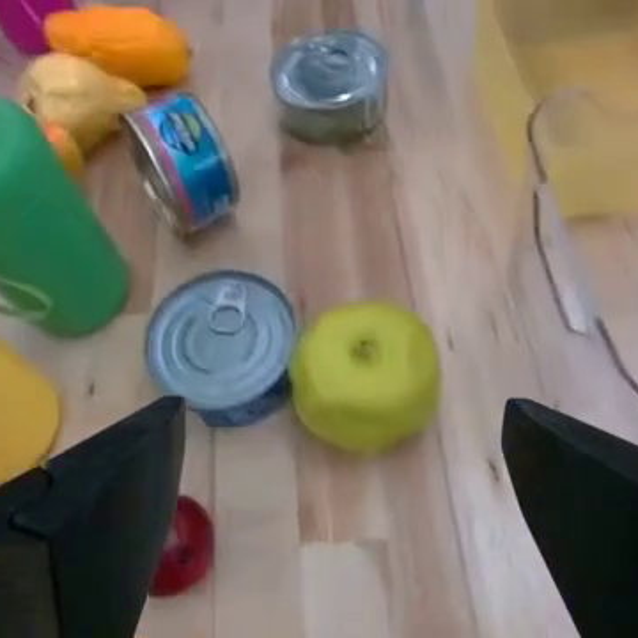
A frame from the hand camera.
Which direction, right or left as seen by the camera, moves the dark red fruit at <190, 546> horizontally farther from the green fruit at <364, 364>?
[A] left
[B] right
[A] left

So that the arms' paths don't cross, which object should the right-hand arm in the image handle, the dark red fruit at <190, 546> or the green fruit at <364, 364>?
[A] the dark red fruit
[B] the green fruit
[B] the green fruit

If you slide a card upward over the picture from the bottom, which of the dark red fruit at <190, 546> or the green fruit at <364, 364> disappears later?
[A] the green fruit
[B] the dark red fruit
[A] the green fruit

